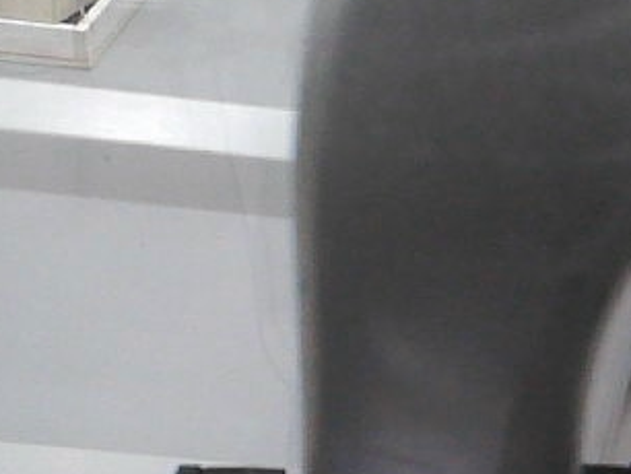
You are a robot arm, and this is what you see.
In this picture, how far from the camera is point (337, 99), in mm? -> Its depth is about 61 mm.
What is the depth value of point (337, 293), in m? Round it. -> Estimated at 0.07 m.
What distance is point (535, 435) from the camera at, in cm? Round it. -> Around 7 cm.
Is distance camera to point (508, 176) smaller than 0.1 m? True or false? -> true
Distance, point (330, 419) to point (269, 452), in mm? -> roughly 179 mm
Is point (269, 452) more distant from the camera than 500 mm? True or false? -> false
